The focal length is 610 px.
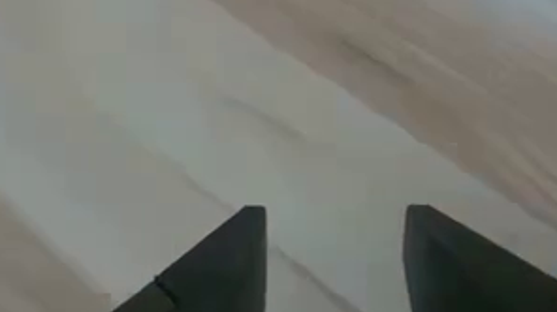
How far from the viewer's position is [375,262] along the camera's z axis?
15.5cm

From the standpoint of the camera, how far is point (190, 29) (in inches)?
6.67

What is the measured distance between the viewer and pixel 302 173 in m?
0.160

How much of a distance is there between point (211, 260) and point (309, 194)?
3.13 inches

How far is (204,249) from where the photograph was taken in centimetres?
8.6

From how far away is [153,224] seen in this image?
6.92 inches

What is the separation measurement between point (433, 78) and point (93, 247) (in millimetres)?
109

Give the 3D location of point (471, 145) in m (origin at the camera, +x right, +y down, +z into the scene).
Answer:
(0.046, -0.003, 0.146)

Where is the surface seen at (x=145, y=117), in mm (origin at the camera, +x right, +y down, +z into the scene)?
(-38, -11, 175)

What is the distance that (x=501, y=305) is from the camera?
7.1 cm

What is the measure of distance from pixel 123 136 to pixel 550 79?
0.115 metres

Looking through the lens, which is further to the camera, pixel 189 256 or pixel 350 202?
pixel 350 202

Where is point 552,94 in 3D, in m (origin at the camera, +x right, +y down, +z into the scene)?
(0.063, -0.014, 0.139)

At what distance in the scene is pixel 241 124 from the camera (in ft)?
0.542

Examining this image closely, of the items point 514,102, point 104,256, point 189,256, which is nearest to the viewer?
point 189,256

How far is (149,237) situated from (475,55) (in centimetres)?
10.1

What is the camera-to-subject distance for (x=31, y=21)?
0.617 ft

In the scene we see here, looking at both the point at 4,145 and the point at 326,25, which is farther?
the point at 4,145

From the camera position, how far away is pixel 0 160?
0.193 meters

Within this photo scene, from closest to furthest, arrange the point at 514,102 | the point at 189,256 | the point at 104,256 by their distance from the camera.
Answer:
the point at 189,256
the point at 514,102
the point at 104,256

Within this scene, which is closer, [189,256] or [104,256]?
[189,256]

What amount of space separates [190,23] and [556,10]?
0.094m

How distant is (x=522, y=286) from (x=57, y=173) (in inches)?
5.82
